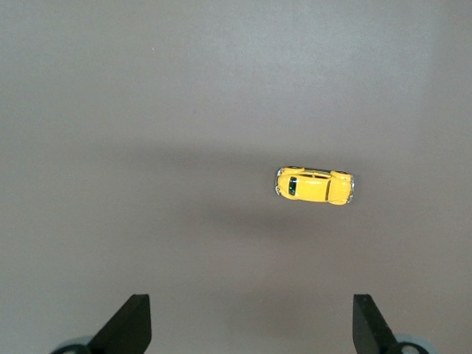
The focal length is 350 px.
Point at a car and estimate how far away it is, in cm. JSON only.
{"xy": [313, 185], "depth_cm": 47.7}
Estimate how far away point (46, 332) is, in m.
0.562
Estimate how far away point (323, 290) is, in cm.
54.8
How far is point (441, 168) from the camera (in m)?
0.507
